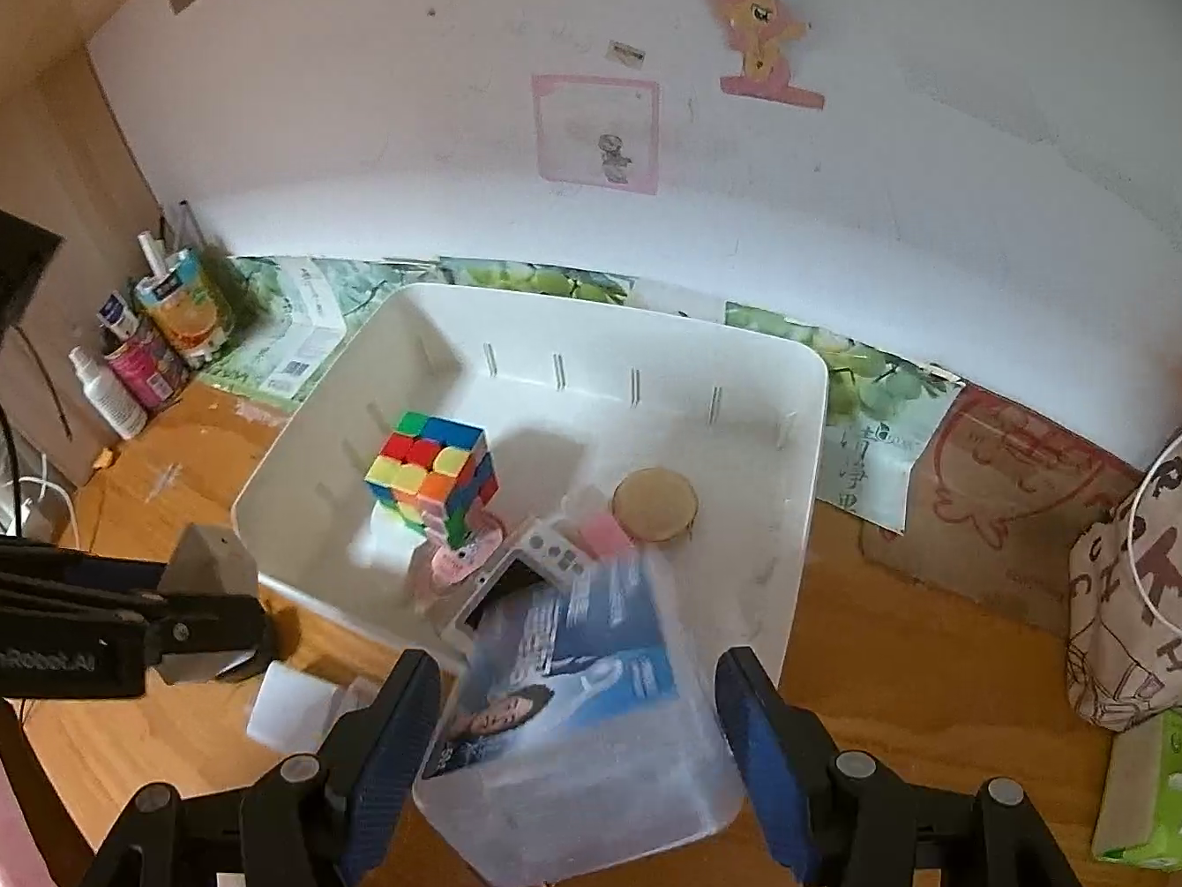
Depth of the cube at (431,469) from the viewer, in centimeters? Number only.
29.8
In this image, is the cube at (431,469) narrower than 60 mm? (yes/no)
No
